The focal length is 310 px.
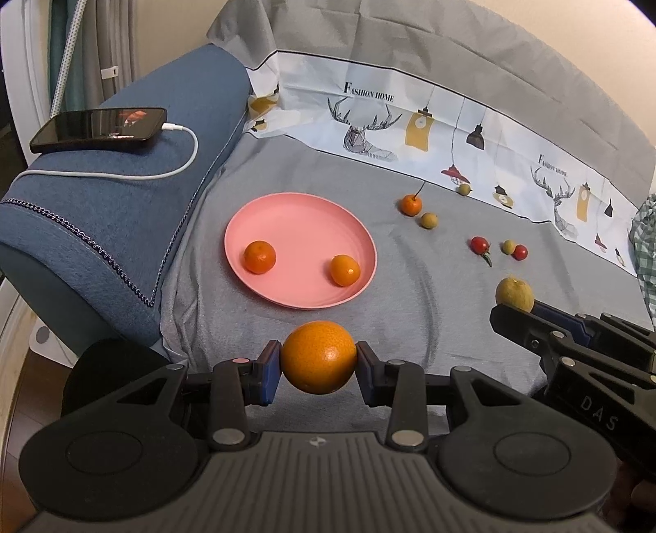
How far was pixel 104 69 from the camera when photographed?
1.659 feet

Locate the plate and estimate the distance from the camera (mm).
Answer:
[303, 213], 455 mm

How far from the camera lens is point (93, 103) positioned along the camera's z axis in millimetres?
566

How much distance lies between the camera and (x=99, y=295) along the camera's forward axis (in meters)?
0.201

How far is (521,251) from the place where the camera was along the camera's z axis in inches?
20.24

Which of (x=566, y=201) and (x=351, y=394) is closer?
(x=351, y=394)

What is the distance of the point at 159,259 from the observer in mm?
304

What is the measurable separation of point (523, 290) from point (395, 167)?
0.525m

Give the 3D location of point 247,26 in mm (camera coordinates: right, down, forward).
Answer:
(-165, -567, 511)

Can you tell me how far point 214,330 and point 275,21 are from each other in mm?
668

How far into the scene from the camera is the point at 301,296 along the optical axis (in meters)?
0.368

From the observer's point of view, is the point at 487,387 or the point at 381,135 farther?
the point at 381,135

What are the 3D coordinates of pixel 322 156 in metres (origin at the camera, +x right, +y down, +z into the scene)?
(0.005, -0.237, 0.585)

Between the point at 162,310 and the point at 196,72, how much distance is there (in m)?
0.414

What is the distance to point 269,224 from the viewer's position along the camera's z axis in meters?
0.425

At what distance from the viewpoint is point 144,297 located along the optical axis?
25.9 centimetres

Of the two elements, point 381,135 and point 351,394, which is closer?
point 351,394

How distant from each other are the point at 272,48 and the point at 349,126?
10.30 inches
